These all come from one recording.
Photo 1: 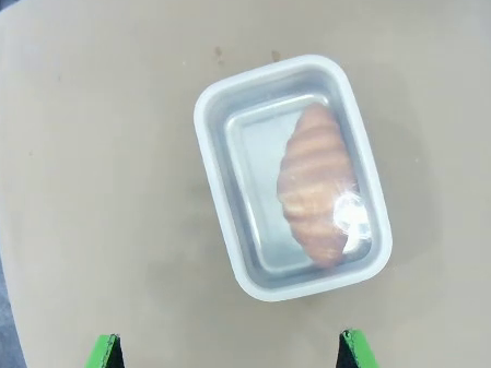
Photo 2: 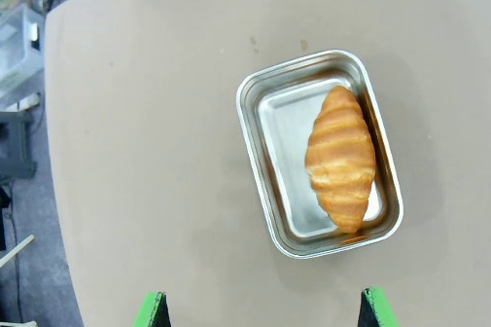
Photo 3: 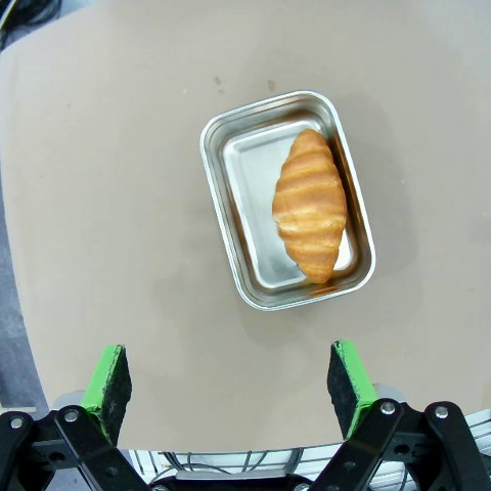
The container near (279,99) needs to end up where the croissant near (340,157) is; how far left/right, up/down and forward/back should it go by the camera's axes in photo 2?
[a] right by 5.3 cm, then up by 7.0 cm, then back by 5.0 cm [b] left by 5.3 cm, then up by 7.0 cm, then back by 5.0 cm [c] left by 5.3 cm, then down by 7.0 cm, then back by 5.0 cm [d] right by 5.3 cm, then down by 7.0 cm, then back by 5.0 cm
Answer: d
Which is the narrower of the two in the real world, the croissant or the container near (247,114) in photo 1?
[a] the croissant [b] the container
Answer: a
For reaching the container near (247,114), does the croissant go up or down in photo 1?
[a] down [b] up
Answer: b
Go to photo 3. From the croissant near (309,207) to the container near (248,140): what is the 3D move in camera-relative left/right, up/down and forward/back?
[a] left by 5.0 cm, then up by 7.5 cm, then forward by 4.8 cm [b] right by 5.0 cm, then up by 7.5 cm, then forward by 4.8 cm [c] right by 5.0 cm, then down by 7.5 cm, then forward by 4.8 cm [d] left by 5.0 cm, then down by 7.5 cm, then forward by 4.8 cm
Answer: a
